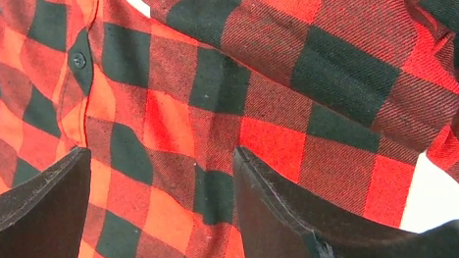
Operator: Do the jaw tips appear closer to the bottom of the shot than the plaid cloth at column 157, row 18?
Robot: yes
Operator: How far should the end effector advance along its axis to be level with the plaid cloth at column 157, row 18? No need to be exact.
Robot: 0.10m
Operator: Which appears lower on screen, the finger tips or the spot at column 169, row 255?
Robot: the spot at column 169, row 255
